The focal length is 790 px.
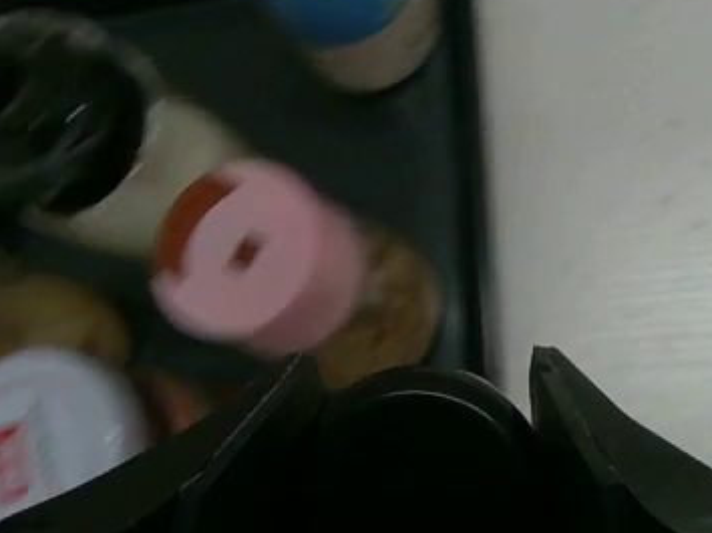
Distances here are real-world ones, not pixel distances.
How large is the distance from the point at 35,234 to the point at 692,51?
0.954 feet

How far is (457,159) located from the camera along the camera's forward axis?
310mm

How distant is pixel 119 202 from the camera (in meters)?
0.26

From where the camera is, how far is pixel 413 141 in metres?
0.32

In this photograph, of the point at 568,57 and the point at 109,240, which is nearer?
the point at 109,240

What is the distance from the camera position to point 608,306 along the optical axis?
280 millimetres

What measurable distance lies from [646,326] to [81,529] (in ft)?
0.78

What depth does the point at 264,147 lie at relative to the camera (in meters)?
0.34

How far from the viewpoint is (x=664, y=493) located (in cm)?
7.7

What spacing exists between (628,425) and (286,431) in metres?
0.05

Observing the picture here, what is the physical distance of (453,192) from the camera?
309mm

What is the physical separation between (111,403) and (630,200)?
19.0 centimetres

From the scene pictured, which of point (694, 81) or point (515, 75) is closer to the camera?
point (694, 81)

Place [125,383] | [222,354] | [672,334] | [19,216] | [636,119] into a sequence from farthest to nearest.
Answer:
[19,216] > [222,354] > [636,119] > [672,334] > [125,383]

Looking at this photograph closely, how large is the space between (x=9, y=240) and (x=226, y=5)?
5.67 inches

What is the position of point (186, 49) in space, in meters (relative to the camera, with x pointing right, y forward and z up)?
(-0.076, 0.368, 0.098)

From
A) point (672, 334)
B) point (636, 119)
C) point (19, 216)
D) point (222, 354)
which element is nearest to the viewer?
point (672, 334)

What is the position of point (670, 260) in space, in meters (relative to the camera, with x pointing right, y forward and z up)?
(0.114, 0.277, 0.002)

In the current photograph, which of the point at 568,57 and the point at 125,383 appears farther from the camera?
the point at 568,57

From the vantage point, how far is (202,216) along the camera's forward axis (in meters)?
0.22

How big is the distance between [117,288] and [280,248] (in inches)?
6.48

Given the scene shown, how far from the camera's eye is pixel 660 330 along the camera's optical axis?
0.894ft

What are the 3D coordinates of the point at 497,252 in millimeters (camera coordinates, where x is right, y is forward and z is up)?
(54, 298, 5)
